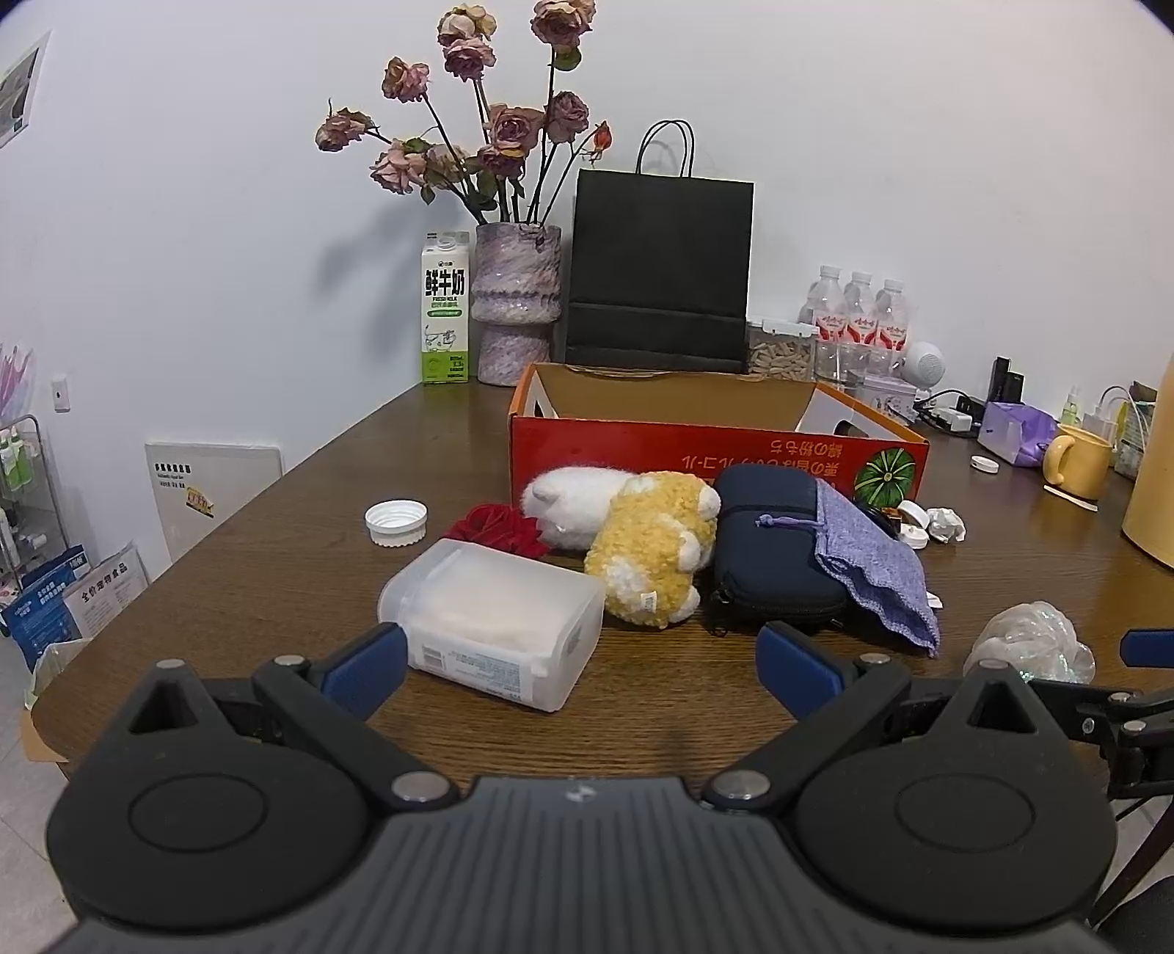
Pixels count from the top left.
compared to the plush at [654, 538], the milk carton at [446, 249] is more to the left in this shot.
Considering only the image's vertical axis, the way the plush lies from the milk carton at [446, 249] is down.
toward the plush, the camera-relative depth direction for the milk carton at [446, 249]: closer
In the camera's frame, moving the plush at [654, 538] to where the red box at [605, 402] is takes 10 mm to the left, 118 mm up and 330 mm forward.
